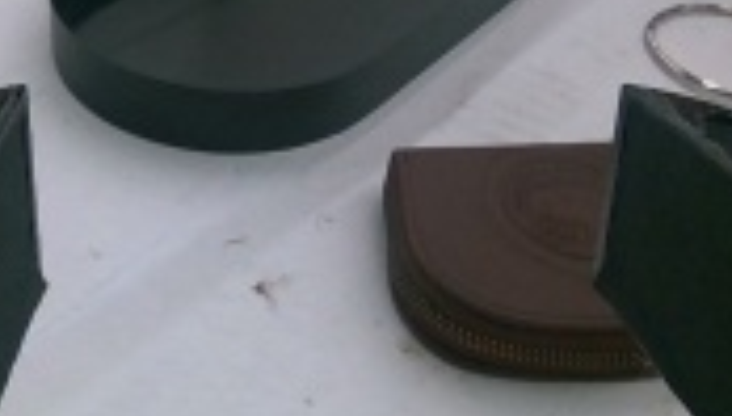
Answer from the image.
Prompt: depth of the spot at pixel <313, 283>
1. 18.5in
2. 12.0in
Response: 2

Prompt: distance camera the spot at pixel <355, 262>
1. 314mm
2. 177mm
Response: 1

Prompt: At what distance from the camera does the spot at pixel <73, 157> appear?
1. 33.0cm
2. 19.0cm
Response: 1

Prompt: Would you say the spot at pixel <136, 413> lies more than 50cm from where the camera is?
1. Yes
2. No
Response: 2

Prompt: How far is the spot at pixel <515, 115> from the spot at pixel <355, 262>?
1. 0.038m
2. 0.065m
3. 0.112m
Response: 3

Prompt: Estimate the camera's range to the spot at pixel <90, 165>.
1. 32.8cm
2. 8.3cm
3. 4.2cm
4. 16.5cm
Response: 1

